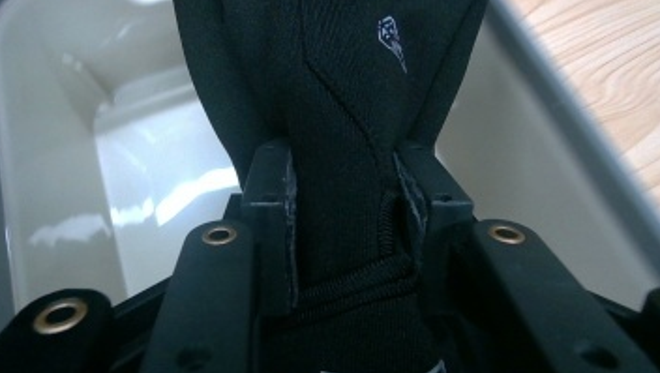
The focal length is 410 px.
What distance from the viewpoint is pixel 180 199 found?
226 millimetres

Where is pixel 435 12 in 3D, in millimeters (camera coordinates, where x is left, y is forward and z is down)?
(-30, 116, -50)

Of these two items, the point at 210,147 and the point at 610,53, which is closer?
the point at 210,147

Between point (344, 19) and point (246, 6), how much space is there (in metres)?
0.029

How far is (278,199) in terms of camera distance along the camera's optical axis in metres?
0.083

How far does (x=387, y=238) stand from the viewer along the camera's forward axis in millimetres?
97

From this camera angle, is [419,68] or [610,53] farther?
[610,53]

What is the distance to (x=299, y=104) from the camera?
10.2 centimetres

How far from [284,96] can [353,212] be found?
1.36 inches

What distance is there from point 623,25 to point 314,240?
0.292 metres

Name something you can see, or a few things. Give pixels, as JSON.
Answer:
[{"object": "tray", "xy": [36, 141]}]

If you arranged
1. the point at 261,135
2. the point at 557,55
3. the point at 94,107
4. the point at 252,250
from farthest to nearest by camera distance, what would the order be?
the point at 557,55 → the point at 94,107 → the point at 261,135 → the point at 252,250

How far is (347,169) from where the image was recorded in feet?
0.327

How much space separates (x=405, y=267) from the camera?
0.312 feet

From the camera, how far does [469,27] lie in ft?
0.402

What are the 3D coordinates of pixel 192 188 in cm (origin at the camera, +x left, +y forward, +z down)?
(7.9, 22.8, 0.1)

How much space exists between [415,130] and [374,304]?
2.05 inches

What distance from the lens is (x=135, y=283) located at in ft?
0.688
